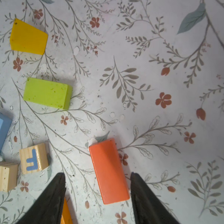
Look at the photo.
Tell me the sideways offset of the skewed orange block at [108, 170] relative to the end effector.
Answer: right 1.4 cm
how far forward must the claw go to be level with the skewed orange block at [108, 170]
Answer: approximately 3.2 cm
